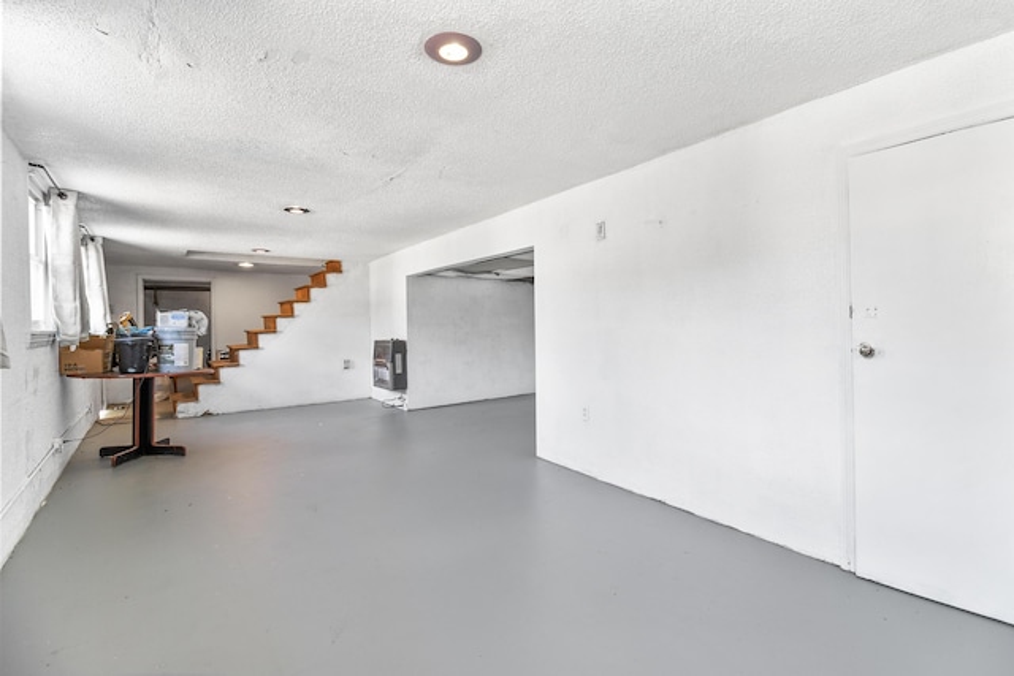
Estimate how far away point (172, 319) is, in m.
4.180
